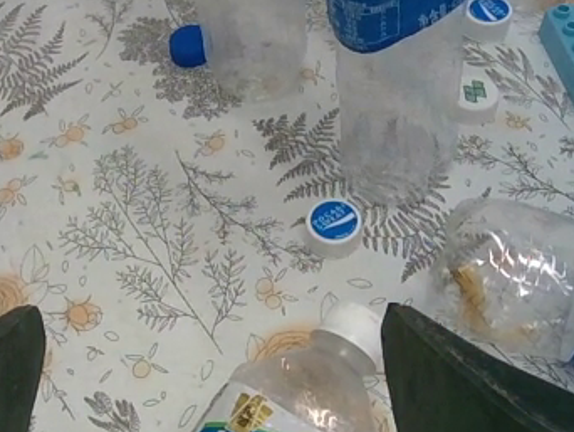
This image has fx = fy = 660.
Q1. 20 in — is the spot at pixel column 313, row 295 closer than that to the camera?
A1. Yes

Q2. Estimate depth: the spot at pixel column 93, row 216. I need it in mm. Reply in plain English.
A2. The spot at pixel column 93, row 216 has a depth from the camera of 382 mm.

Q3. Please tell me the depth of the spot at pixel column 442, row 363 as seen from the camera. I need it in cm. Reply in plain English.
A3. Relative to the camera, the spot at pixel column 442, row 363 sits at a depth of 11.3 cm.

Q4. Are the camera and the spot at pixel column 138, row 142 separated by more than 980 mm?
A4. No

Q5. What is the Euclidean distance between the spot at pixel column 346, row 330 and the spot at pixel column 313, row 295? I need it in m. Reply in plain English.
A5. The estimated distance from the spot at pixel column 313, row 295 to the spot at pixel column 346, row 330 is 0.065 m.

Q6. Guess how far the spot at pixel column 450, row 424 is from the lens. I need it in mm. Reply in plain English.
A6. The camera sees the spot at pixel column 450, row 424 at a depth of 109 mm.

